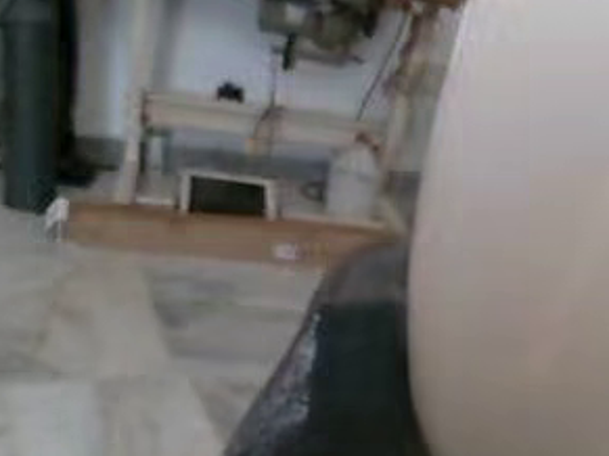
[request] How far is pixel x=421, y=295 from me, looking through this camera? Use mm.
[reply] 60
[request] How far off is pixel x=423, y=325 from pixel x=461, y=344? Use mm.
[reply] 4
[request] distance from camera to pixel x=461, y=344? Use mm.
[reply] 57
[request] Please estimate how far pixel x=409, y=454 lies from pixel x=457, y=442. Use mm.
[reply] 4
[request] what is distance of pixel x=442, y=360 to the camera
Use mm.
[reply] 58
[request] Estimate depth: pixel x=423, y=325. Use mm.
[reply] 60
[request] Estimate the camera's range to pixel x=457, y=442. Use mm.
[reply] 59
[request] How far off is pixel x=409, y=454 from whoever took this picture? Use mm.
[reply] 59
